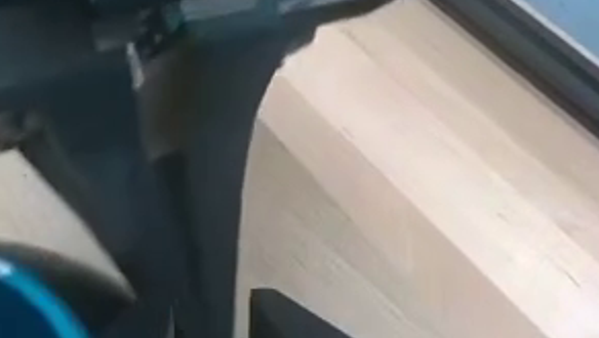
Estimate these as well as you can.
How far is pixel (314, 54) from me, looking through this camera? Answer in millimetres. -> In camera coordinates, pixel (314, 54) has a depth of 429mm.
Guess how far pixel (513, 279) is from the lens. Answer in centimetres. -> Seen from the camera, pixel (513, 279) lies at a depth of 37.7cm.
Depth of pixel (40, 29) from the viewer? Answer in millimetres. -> Pixel (40, 29) is at a depth of 124mm.
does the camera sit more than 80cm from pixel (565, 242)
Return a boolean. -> False
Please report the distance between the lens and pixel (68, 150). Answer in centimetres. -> Pixel (68, 150) appears at a camera distance of 13.4cm.
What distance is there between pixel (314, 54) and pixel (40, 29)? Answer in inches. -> The direct distance between pixel (314, 54) and pixel (40, 29) works out to 12.3in.
